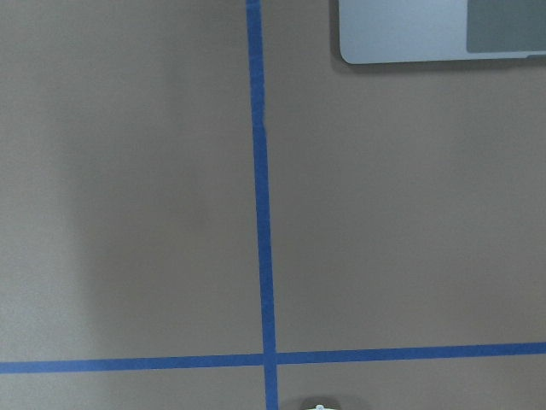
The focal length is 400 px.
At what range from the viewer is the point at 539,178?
28.9 centimetres

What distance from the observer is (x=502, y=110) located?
0.923 feet

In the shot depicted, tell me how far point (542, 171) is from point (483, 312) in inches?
4.50

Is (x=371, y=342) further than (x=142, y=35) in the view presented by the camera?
Yes

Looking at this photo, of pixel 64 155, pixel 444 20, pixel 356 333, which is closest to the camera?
pixel 444 20

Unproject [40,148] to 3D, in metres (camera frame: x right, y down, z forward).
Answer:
(-0.170, -0.043, 0.288)

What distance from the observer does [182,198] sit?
0.294 metres

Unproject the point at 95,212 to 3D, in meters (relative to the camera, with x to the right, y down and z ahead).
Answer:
(-0.132, 0.004, 0.296)

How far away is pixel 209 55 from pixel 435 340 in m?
0.274

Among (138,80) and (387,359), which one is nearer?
(138,80)

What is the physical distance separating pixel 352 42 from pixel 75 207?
23.2cm

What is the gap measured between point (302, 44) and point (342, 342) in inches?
8.82

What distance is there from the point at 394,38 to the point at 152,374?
0.311m

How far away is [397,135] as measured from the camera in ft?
0.934

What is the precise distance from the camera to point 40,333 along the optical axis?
0.312m

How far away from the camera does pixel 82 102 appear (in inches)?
11.13

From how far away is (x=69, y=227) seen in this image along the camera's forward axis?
11.74 inches

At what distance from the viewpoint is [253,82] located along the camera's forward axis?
0.279 meters

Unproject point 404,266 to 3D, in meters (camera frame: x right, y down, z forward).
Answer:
(0.100, 0.046, 0.301)

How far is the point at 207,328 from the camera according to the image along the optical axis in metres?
0.310

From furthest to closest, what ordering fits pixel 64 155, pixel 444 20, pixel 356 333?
1. pixel 356 333
2. pixel 64 155
3. pixel 444 20

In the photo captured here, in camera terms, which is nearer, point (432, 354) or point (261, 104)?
point (261, 104)

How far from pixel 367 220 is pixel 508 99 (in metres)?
0.130
